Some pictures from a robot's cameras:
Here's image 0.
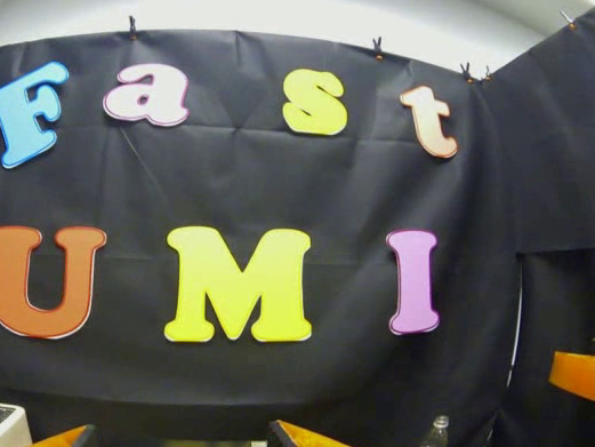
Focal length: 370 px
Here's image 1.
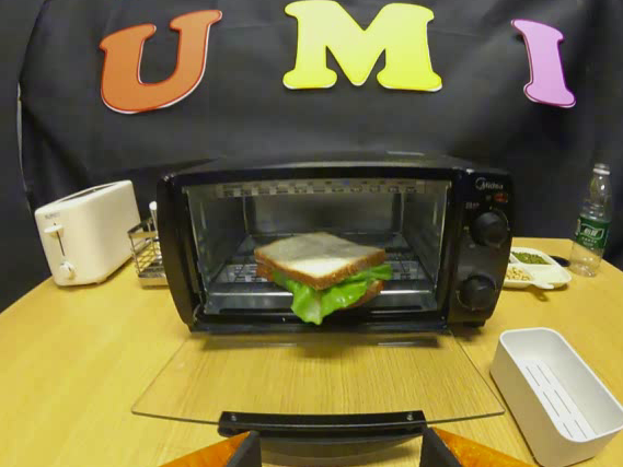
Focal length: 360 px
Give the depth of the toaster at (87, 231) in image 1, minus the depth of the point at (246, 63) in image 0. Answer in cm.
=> -49.6 centimeters.
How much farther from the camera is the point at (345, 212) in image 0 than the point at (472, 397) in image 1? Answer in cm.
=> 67.3 centimeters.
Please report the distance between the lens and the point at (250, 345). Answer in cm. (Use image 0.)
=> 75.2 centimeters.
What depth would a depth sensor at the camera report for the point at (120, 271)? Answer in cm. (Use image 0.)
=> 72.0 centimeters.
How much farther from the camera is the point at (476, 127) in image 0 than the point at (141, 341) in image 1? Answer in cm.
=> 74.4 centimeters.
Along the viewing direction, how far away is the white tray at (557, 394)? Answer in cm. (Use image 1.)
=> 21.0 centimeters.
